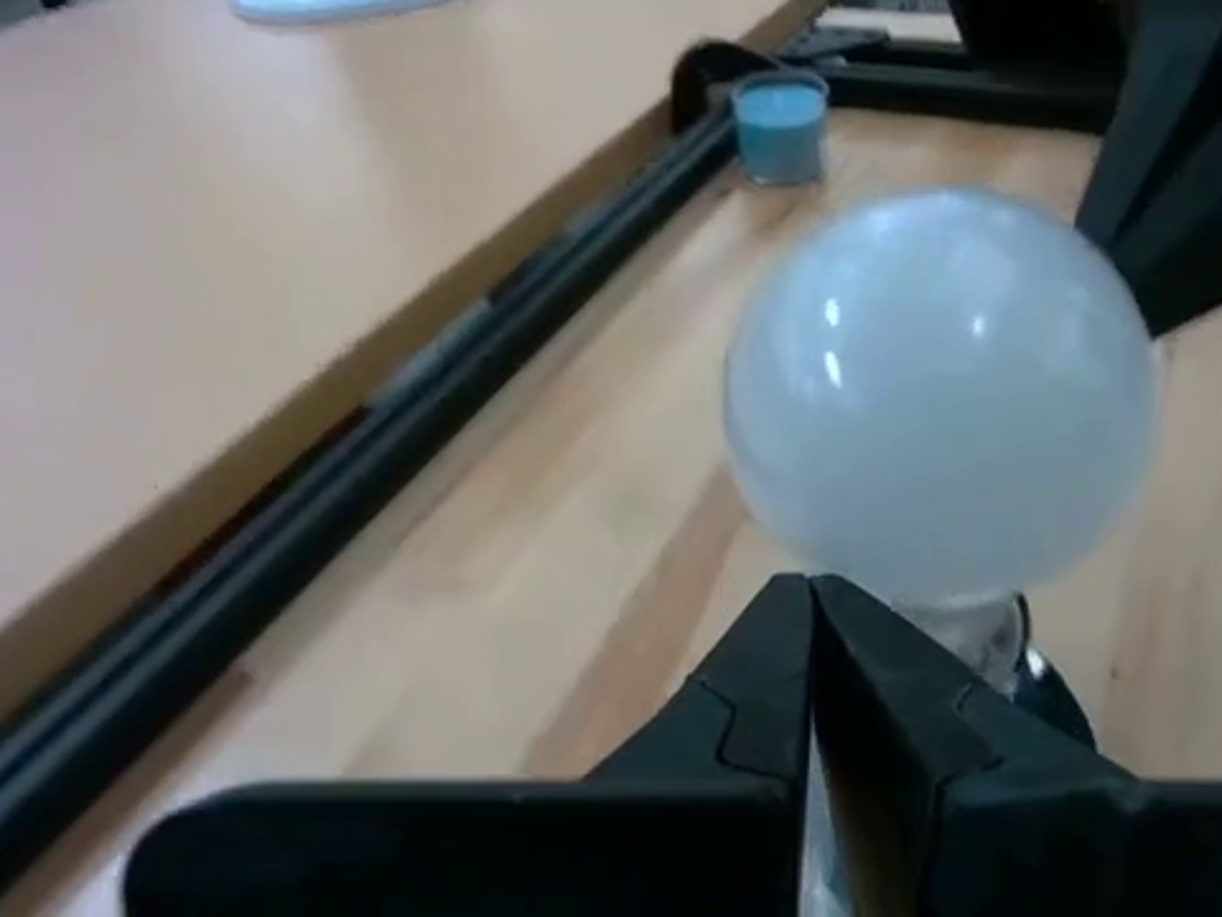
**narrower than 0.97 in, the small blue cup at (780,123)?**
no

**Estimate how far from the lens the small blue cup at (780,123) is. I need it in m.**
0.427

